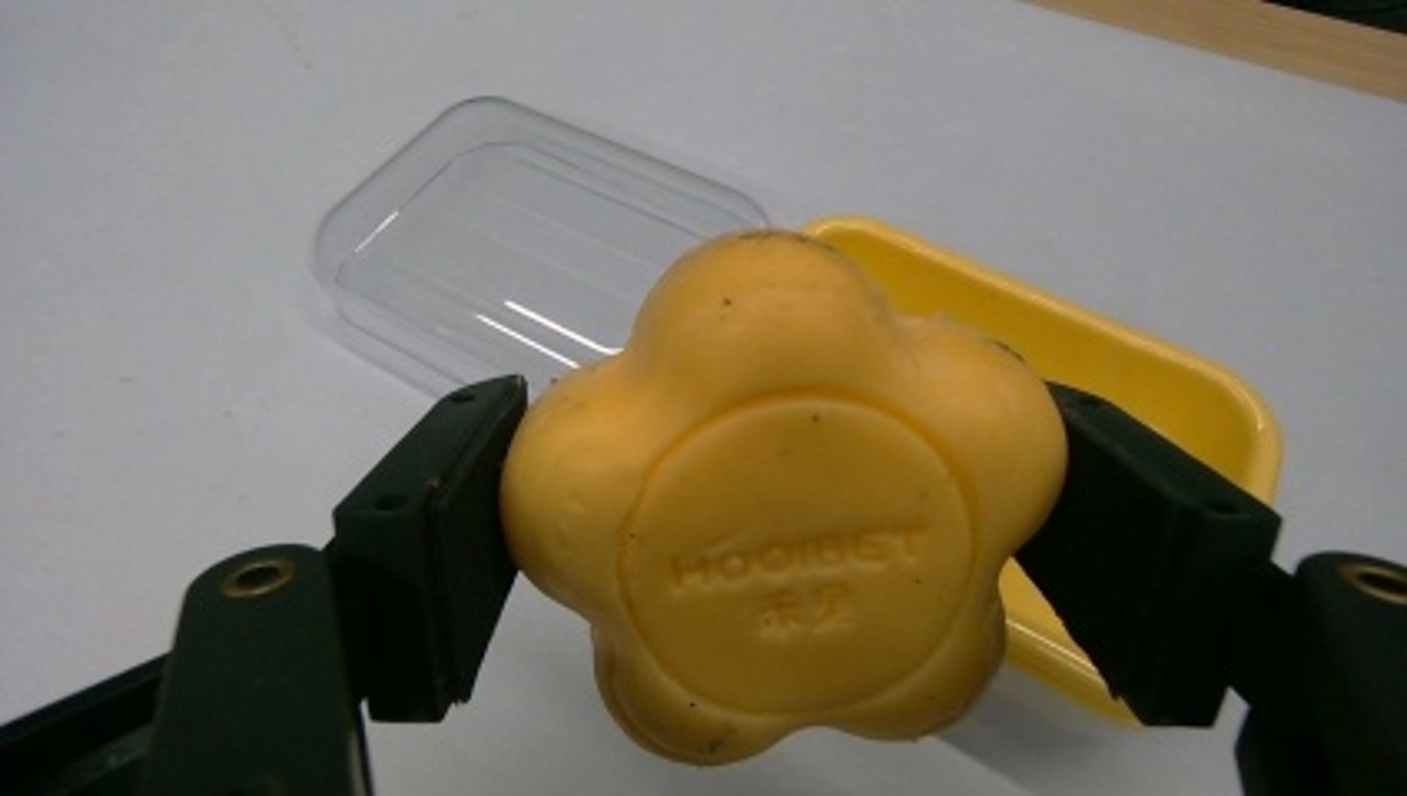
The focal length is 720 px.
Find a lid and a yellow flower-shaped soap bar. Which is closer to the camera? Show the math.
Lid: pixel (499, 243), depth ≈ 24.4 cm
Yellow flower-shaped soap bar: pixel (784, 475), depth ≈ 6.7 cm
Comparison: 6.7 < 24.4
Answer: yellow flower-shaped soap bar
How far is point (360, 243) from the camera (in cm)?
24.5
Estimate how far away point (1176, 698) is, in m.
0.070
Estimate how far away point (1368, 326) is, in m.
0.227
